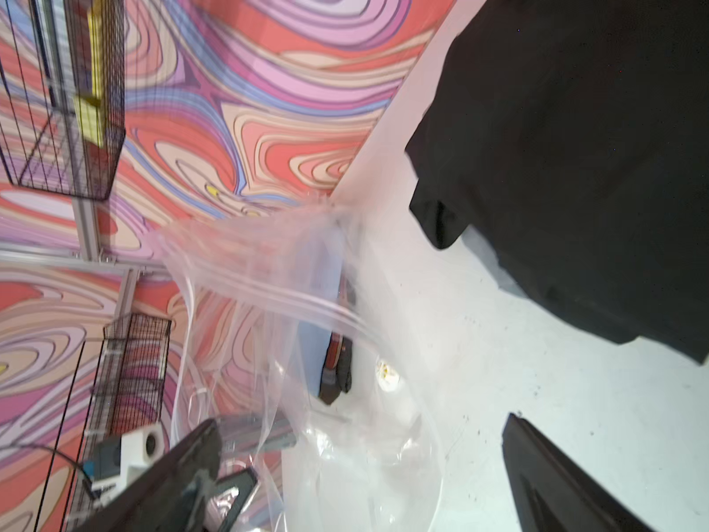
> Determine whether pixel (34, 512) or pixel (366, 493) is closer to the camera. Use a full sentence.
Between pixel (366, 493) and pixel (34, 512), the nearer to the camera turns out to be pixel (366, 493).
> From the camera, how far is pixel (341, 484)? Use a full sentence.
The camera sees pixel (341, 484) at a depth of 49.6 cm.
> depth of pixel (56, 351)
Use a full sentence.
As far as I can tell, pixel (56, 351) is 67.5 cm from the camera.
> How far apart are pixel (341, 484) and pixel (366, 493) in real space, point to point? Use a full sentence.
Between pixel (341, 484) and pixel (366, 493), the distance is 7.5 cm.
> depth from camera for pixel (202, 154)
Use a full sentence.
In camera coordinates, pixel (202, 154) has a depth of 60.3 cm.
